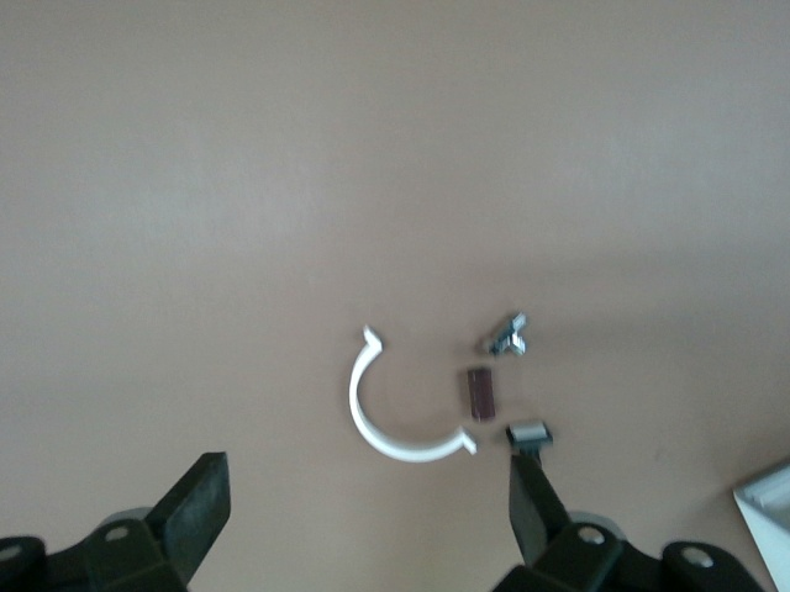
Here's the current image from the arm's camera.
Operator: Advance the TCP 60 cm along its approach direction: would it remain short of the white curved clip at (378, 439)? Answer yes or no.
Robot: No.
